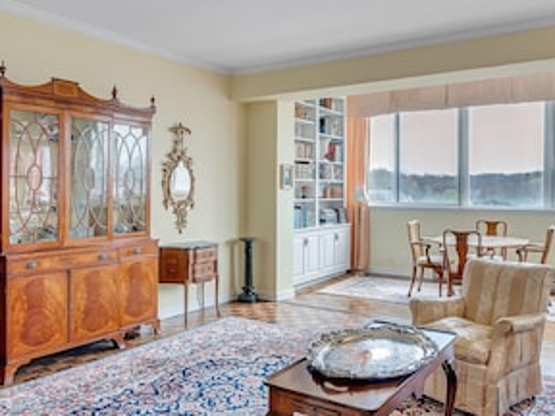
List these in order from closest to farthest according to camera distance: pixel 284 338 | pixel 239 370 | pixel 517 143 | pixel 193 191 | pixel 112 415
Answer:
pixel 112 415 → pixel 239 370 → pixel 284 338 → pixel 193 191 → pixel 517 143

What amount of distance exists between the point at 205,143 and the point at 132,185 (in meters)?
1.29

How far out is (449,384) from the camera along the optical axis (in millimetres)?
2495

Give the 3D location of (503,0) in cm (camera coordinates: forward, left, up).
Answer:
(364, -169, 154)

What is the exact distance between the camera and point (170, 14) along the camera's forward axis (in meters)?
4.10

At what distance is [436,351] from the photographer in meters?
2.29

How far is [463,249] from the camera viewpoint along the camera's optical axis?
5.37 m

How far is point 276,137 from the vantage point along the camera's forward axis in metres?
6.04

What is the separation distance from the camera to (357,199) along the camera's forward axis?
26.6 ft

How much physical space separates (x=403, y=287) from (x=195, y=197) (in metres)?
3.22

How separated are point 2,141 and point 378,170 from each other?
5.78 metres

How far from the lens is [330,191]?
8.00 metres

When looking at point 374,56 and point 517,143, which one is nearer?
point 374,56

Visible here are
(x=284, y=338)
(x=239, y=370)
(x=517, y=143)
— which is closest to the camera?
(x=239, y=370)

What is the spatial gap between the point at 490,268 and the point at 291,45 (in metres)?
2.86

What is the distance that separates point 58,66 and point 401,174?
210 inches

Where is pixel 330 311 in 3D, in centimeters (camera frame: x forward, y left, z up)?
(560, -60, -113)

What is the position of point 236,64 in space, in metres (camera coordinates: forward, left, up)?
(5.73, 0.46, 1.64)

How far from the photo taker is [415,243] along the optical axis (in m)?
6.11

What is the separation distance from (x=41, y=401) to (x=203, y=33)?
3194 millimetres

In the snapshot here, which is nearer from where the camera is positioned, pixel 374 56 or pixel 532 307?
pixel 532 307

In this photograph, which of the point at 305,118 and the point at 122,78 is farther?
the point at 305,118

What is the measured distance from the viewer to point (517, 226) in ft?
22.9
